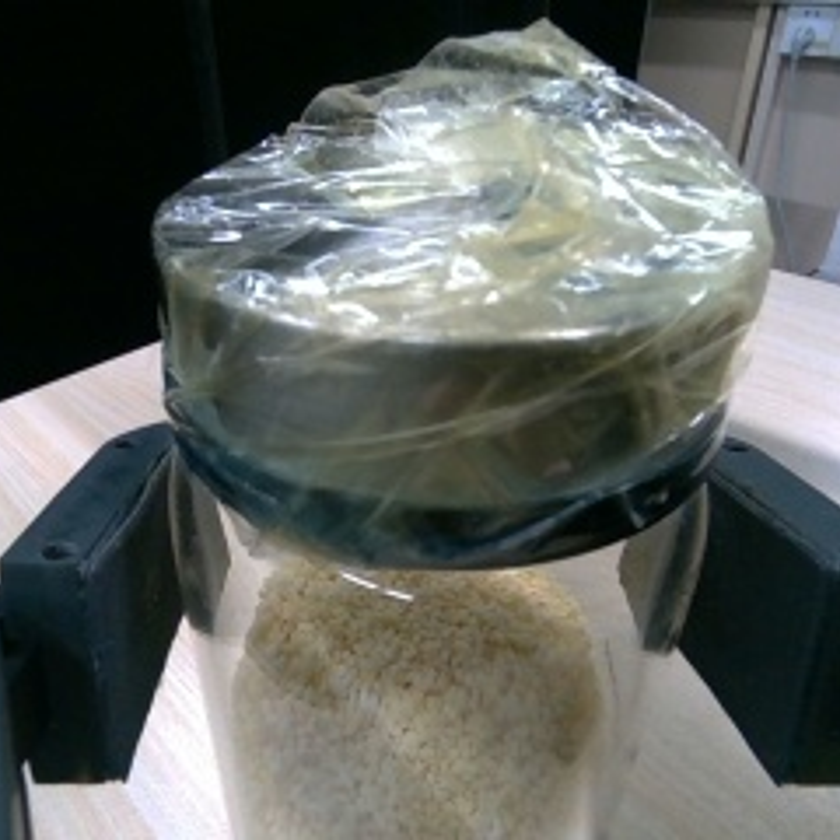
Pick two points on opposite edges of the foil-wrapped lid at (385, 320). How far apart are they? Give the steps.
Physical size ≈ 4.0 cm
Edges: (166, 364), (767, 244)
Apparent size = √((767 - 166)² + (364 - 244)²) = 613 px
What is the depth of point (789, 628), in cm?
7.2
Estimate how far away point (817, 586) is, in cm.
6.8
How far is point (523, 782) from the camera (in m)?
0.068
